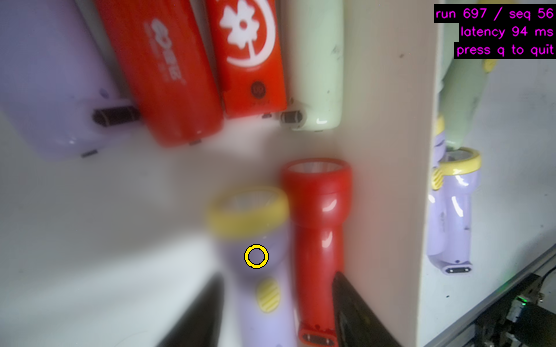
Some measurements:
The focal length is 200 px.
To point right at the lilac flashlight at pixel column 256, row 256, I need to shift 10 millimeters to the left and 10 millimeters up.
